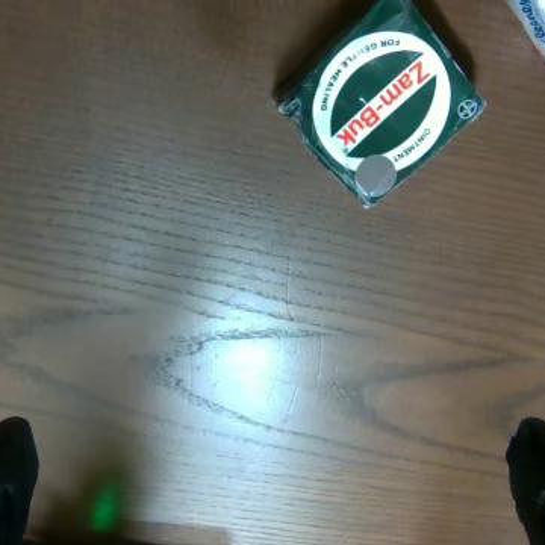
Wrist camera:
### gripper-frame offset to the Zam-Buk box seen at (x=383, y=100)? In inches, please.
1.8 right; 1.9 up; 5.4 forward

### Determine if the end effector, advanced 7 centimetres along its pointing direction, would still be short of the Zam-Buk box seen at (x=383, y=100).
yes

